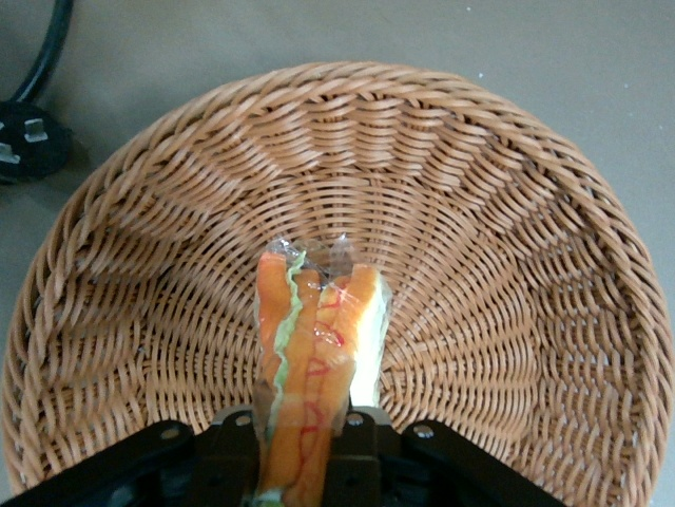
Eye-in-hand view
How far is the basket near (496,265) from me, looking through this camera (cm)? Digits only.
21.9
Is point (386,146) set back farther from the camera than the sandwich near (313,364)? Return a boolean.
True
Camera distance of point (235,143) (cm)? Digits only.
17.8
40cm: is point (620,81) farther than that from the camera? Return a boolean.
False
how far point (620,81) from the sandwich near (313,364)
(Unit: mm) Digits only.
244
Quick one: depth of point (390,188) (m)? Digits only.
0.215
